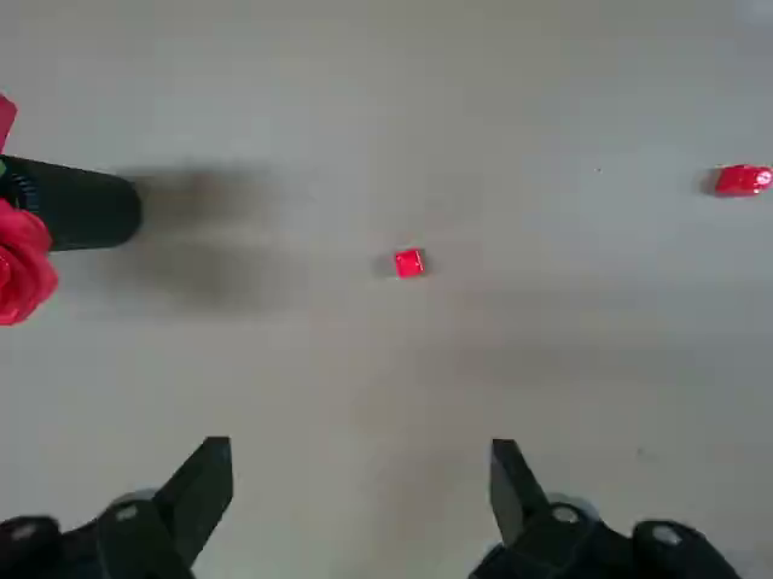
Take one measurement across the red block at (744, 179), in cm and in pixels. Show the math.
Real size: about 3.9 cm
Endpoints: (744, 165), (744, 197)
Size in pixels = 197 - 165 = 32 px
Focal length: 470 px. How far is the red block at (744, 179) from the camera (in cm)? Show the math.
Depth = focal length * real size / size in pixels = 470 * 3.9 / 32 = 57.3 cm
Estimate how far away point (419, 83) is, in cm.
59.7
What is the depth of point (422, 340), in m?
0.644
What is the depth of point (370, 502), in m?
0.676
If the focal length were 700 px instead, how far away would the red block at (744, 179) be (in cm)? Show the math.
Depth = focal length * real size / size in pixels = 700 * 3.9 / 32 = 85.3 cm
